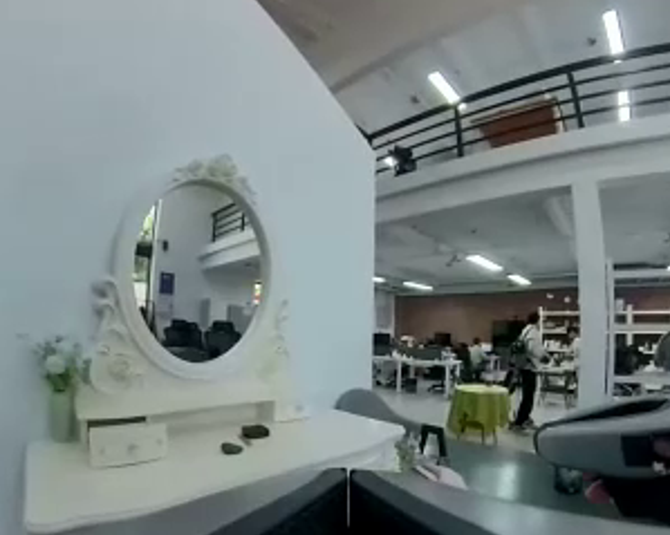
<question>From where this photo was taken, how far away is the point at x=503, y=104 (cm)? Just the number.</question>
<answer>336</answer>
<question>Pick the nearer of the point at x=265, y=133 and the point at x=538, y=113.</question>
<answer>point at x=265, y=133</answer>
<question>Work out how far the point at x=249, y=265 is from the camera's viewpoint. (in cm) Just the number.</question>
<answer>118</answer>
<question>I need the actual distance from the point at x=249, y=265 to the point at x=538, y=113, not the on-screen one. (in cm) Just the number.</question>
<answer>344</answer>
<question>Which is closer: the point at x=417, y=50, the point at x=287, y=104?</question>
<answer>point at x=287, y=104</answer>
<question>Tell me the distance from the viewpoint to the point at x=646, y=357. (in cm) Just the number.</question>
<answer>237</answer>
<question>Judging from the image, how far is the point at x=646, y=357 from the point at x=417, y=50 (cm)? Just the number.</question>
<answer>461</answer>
